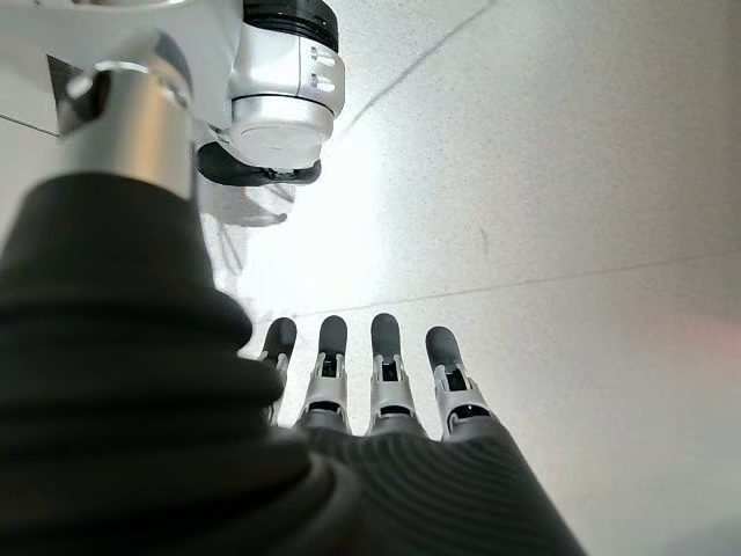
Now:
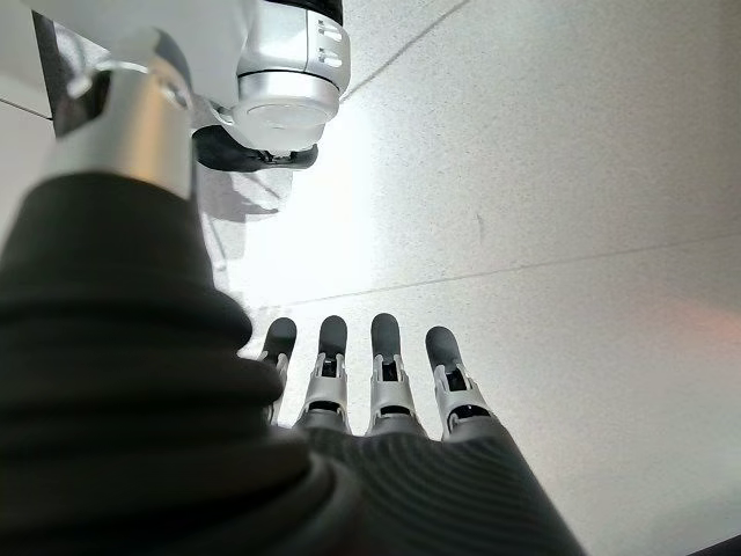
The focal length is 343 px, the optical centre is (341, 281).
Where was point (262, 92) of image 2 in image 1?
[255, 115]
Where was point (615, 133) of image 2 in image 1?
[621, 148]
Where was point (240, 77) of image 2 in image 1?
[234, 100]
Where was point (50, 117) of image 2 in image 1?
[57, 133]
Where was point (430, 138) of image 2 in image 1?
[433, 153]
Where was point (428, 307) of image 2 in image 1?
[431, 321]
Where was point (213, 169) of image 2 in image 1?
[216, 183]
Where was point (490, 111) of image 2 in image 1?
[493, 127]
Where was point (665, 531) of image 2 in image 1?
[674, 552]
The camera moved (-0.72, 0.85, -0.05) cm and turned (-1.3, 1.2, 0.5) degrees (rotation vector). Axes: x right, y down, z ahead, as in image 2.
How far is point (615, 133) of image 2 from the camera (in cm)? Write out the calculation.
Match in image 1: (621, 148)
Lens distortion: small
With the camera's turn undone = (621, 148) rotated by (1.3, -1.2, -0.5) degrees = (611, 139)
Parallax in y = 139 - 133 = 6 px, too small to triangulate
Estimated depth ≈ 50.6 cm
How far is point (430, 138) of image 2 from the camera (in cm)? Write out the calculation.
Match in image 1: (433, 153)
Lens distortion: small
With the camera's turn undone = (433, 153) rotated by (1.3, -1.2, -0.5) degrees = (425, 144)
Parallax in y = 144 - 138 = 6 px, too small to triangulate
Estimated depth ≈ 49.6 cm
